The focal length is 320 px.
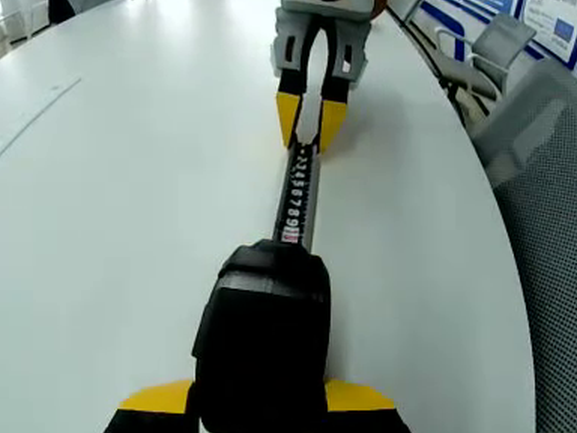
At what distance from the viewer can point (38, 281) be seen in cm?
17.8

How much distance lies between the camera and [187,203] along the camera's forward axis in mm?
240

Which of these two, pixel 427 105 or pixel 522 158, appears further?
pixel 427 105

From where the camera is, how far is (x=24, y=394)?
0.406 feet

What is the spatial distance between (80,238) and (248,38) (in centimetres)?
48.6

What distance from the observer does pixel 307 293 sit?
0.325 ft

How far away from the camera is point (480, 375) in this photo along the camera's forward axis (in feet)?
0.556

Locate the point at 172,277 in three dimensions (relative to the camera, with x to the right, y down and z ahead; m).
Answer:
(-0.077, 0.040, 0.197)

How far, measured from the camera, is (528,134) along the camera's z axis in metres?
0.297

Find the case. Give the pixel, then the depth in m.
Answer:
(263, 345), 0.090 m

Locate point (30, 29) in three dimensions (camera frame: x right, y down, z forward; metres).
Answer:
(-4.016, -3.132, 3.120)

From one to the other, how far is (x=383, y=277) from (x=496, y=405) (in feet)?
0.426

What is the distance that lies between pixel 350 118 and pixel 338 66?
9.4 cm

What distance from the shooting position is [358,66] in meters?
0.258

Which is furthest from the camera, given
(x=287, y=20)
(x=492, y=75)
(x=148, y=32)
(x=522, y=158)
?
(x=492, y=75)

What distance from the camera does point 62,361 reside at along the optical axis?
146 mm

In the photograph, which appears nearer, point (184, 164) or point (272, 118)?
point (184, 164)

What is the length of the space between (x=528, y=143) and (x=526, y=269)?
157 millimetres
